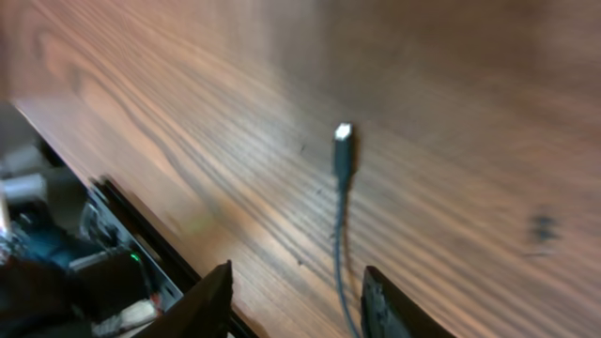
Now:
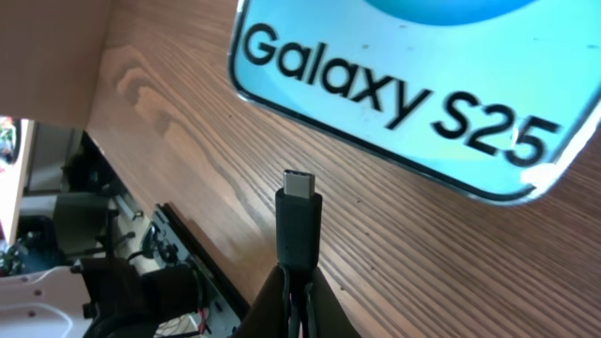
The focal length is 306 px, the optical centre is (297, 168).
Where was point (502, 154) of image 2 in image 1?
out of view
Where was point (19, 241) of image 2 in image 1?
[14, 224]
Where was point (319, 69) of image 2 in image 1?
moved
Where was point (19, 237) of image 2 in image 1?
[12, 220]
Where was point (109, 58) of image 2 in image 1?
[0, 3]
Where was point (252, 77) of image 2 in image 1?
moved
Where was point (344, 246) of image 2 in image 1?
[294, 209]
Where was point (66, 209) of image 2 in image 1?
[56, 185]
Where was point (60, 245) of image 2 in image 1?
[56, 221]
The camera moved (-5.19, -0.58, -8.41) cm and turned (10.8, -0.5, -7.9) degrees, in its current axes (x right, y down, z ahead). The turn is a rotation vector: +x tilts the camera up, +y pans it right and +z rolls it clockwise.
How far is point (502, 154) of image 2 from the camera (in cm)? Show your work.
In image 1: out of view, so can't triangulate
Estimated depth ~ 5.2 cm
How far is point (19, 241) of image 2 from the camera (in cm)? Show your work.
In image 1: (14, 224)
Lens distortion: small
With the camera's turn undone = (14, 224) rotated by (-10.8, 0.5, 7.9) degrees = (-2, 244)
Parallax in x = -2 - 19 = -21 px
Pixels from centre = -2 - 297 = -299 px
Depth = (focal length * move right - pixels from centre * move ahead) / parallax = (306 * (-5.19) - (-299) * (-8.41)) / (-21) = (-1588.14 - 2514.59) / (-21) = -4102.73 / (-21) = 195.4 cm
